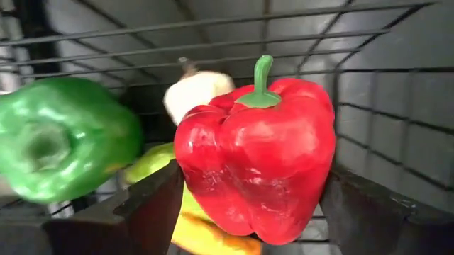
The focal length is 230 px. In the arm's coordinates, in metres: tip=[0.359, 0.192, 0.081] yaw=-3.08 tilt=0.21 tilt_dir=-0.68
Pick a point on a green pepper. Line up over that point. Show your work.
Green pepper: pixel (57, 134)
Spot straight below the gripper: (250, 169)
Offset right in the picture: about -0.106 m
Offset up in the picture: about 0.014 m
Picture right, in the arm's axes = (cos(yaw), sin(yaw)) = (cos(-3.08), sin(-3.08)) = (-0.998, -0.062)
Picture up, in the arm's axes = (-sin(yaw), cos(yaw)) = (0.062, -0.998)
Move = offset right * picture right + offset up * picture up = -0.106 * (-0.998, -0.062) + 0.014 * (0.062, -0.998) = (0.107, -0.007) m
Target = tip + move = (0.359, 0.192) + (0.107, -0.007) = (0.466, 0.185) m
Length of the move = sqrt(0.107^2 + (-0.007)^2) = 0.107 m
Lined up to begin with (within 0.02 m)? 0.107 >= 0.02, so no
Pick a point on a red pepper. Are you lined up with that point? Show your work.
Red pepper: pixel (256, 156)
Spot straight below the gripper: (250, 169)
Offset right in the picture: about 0.004 m
Offset up in the picture: about 0.018 m
Picture right, in the arm's axes = (cos(yaw), sin(yaw)) = (cos(-3.08), sin(-3.08)) = (-0.998, -0.062)
Picture up, in the arm's axes = (-sin(yaw), cos(yaw)) = (0.062, -0.998)
Move = offset right * picture right + offset up * picture up = 0.004 * (-0.998, -0.062) + 0.018 * (0.062, -0.998) = (-0.003, -0.018) m
Target = tip + move = (0.359, 0.192) + (-0.003, -0.018) = (0.356, 0.174) m
Length of the move = sqrt((-0.003)^2 + (-0.018)^2) = 0.018 m
Lined up (within 0.02 m)? 0.018 < 0.02, so yes
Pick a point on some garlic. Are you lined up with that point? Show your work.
Garlic: pixel (195, 89)
Spot straight below the gripper: (250, 169)
Offset right in the picture: about -0.038 m
Offset up in the picture: about 0.036 m
Picture right, in the arm's axes = (cos(yaw), sin(yaw)) = (cos(-3.08), sin(-3.08)) = (-0.998, -0.062)
Picture up, in the arm's axes = (-sin(yaw), cos(yaw)) = (0.062, -0.998)
Move = offset right * picture right + offset up * picture up = -0.038 * (-0.998, -0.062) + 0.036 * (0.062, -0.998) = (0.040, -0.034) m
Target = tip + move = (0.359, 0.192) + (0.040, -0.034) = (0.399, 0.158) m
Length of the move = sqrt(0.040^2 + (-0.034)^2) = 0.052 m
Lined up (within 0.02 m)? 0.052 >= 0.02, so no
